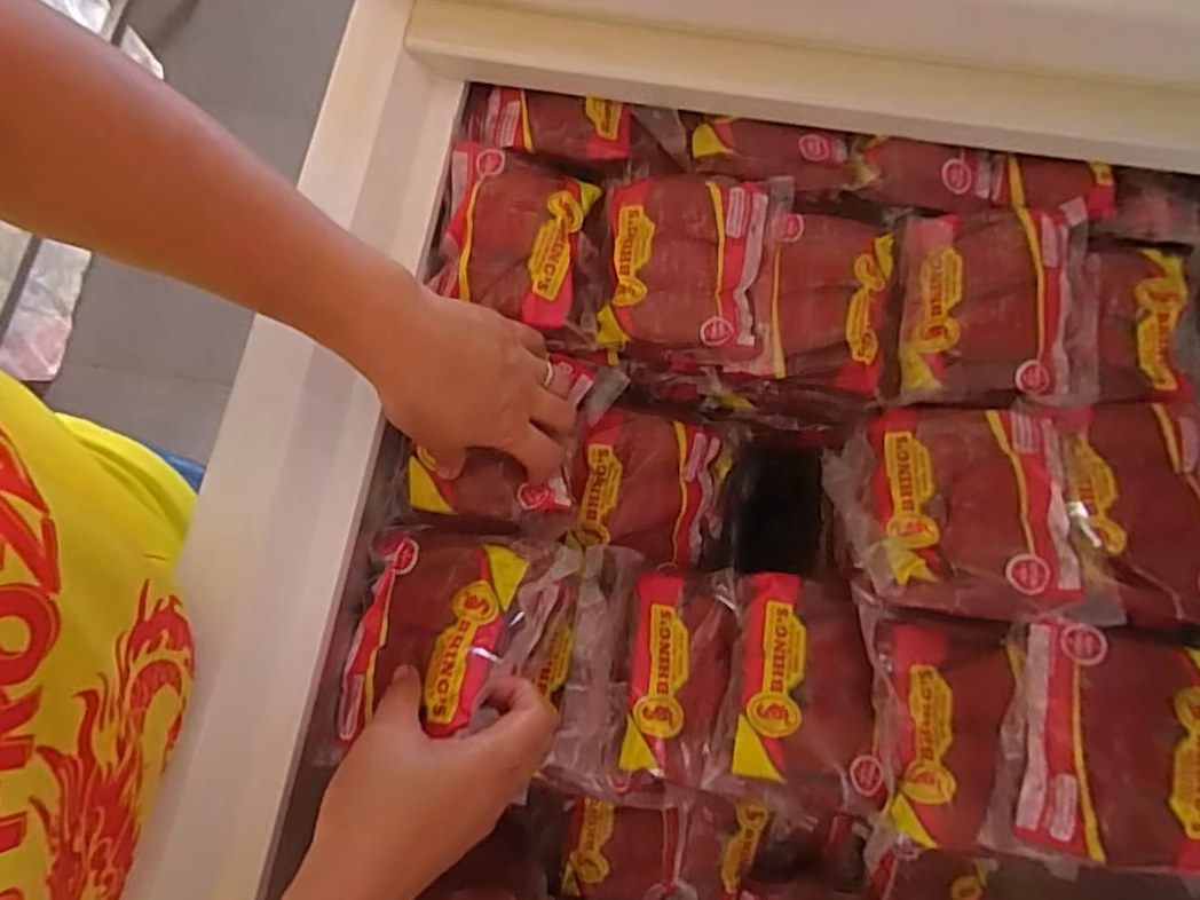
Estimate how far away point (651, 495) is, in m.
0.469
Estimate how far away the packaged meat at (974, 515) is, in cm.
42.1
